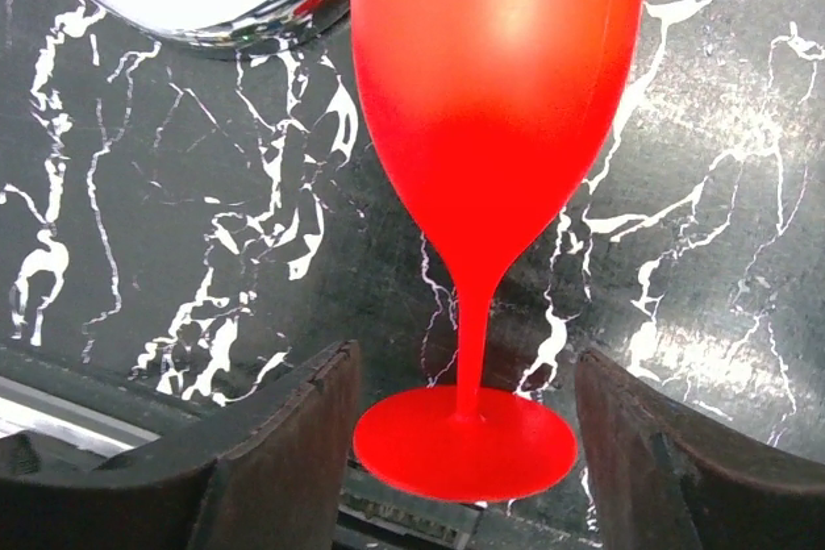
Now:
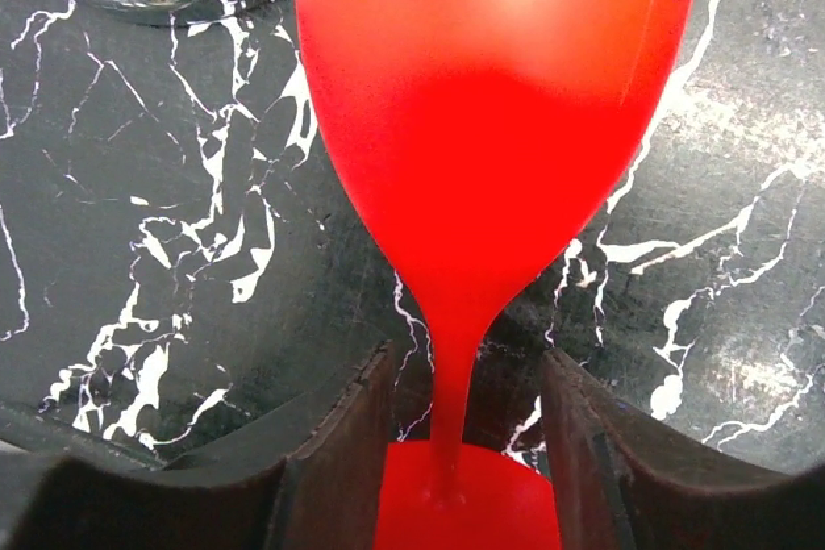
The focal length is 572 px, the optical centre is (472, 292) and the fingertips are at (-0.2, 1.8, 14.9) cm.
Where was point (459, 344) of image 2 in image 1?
[474, 304]
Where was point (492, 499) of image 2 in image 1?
[506, 429]
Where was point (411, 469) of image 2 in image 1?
[441, 403]
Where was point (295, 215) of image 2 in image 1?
[339, 206]
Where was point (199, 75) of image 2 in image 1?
[260, 97]
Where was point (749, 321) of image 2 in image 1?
[705, 276]
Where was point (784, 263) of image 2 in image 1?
[731, 228]
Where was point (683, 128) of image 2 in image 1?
[646, 124]
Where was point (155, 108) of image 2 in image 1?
[225, 125]
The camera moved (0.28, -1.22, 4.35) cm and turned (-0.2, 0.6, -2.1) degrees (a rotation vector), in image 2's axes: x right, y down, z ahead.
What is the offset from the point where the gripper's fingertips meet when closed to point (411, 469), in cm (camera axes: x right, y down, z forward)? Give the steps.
Same point in image 1: (441, 403)
Lens distortion: small
Corrected for the turn = (441, 403) rotated by (0.2, -0.6, 2.1) degrees = (431, 400)
Disparity in y = 400 - 469 = -69 px
Pixels from centre = 400 - 292 = 108 px
Depth = (focal length * move down - pixels from centre * move ahead) / disparity = (572 * (-1.22) - 108 * 4.35) / (-69) = (-697.84 - 469.8) / (-69) = -1167.64 / (-69) = 16.9 cm
Right of the camera = (x - centre x) * depth / focal length = (411 - 472) * 16.9 / 572 = -1.8 cm
Down from the camera = (y - centre y) * depth / focal length = (469 - 292) * 16.9 / 572 = 5.2 cm
Offset = (right, down, depth) - fingertips = (-1.8, 5.2, 16.9) - (-0.2, 1.8, 14.9) = (-1.6, 3.4, 2.0) cm
Is that point where the fingertips would close? no
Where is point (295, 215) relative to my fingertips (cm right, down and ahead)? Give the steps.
Same point in image 1: (339, 206)
Lens distortion: small
Corrected for the turn = (339, 206) rotated by (0.2, -0.6, 2.1) degrees = (336, 199)
Disparity in x = 336 - 295 = 41 px
Pixels from centre = 336 - 472 = -136 px
Depth = (focal length * move right - pixels from centre * move ahead) / disparity = (572 * 0.28 - (-136) * 4.35) / 41 = (160.16 - (-591.6)) / 41 = 751.76 / 41 = 18.3 cm
Right of the camera = (x - centre x) * depth / focal length = (295 - 472) * 18.3 / 572 = -5.7 cm
Down from the camera = (y - centre y) * depth / focal length = (215 - 292) * 18.3 / 572 = -2.5 cm
Offset = (right, down, depth) - fingertips = (-5.7, -2.5, 18.3) - (-0.2, 1.8, 14.9) = (-5.5, -4.3, 3.4) cm
Is that point where the fingertips would close? no
